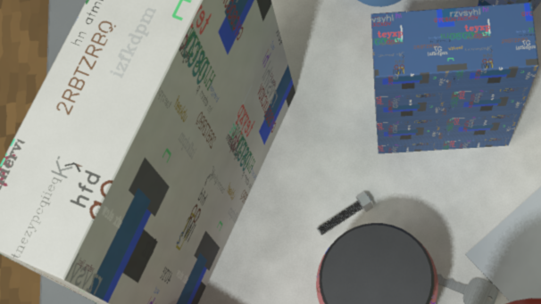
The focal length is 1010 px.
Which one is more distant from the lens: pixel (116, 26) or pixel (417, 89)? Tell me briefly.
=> pixel (417, 89)
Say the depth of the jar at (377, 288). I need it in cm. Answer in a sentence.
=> The camera is 62.7 cm from the jar at (377, 288).
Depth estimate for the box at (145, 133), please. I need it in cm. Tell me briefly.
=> Around 50.3 cm.
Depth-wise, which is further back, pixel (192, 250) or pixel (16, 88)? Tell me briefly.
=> Pixel (16, 88).
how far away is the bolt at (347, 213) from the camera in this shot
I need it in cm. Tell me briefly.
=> Looks like 73.8 cm.
